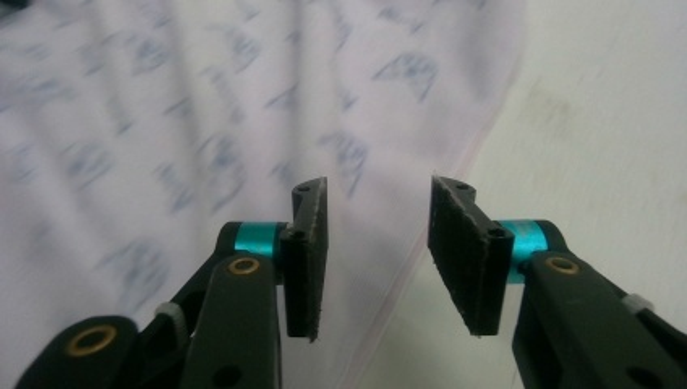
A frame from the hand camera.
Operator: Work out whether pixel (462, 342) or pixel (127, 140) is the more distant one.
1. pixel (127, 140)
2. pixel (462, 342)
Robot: 1
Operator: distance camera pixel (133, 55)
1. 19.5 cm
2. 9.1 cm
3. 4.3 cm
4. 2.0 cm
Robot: 1
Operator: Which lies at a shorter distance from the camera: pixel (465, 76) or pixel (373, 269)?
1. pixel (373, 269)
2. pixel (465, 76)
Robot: 1
